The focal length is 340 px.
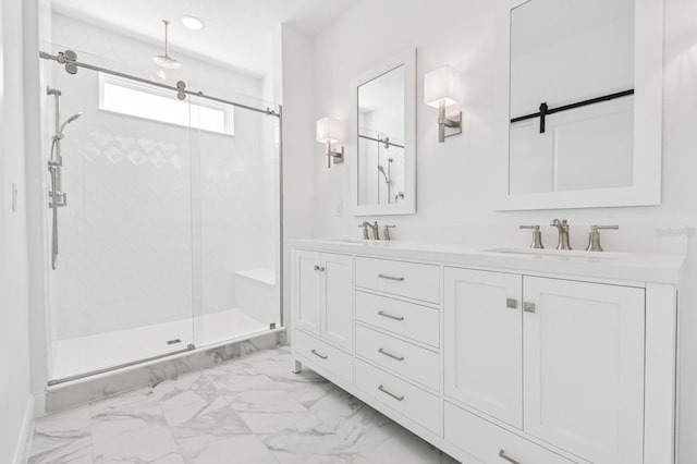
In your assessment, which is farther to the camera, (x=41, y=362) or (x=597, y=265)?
(x=41, y=362)

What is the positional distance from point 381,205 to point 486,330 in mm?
1269

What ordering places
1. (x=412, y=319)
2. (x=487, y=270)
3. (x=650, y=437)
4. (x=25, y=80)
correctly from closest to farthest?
(x=650, y=437)
(x=487, y=270)
(x=412, y=319)
(x=25, y=80)

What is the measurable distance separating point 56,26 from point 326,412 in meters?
3.50

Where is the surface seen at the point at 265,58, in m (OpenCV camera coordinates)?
(-0.85, -1.77, 3.42)

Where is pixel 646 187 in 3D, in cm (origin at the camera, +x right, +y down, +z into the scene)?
(111, -16, 125)

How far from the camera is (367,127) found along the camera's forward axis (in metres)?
2.43

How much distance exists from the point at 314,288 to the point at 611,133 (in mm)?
1603

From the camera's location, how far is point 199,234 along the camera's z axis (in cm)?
266

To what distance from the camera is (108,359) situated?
211cm

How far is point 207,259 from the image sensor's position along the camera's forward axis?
8.87ft

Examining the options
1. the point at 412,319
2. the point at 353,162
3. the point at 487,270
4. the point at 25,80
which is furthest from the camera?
the point at 353,162

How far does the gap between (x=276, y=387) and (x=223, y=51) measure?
9.99 feet

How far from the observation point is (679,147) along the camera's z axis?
1.20m

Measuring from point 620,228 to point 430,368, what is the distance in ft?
3.05

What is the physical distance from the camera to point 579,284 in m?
0.97

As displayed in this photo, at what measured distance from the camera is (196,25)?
2803mm

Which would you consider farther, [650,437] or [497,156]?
[497,156]

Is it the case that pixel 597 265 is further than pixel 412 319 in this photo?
No

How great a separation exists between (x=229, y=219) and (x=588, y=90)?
2.50 m

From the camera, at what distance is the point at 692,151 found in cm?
117

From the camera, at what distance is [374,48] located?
238 centimetres

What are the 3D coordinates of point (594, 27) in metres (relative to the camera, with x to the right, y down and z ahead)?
(1.02, -0.85, 1.39)
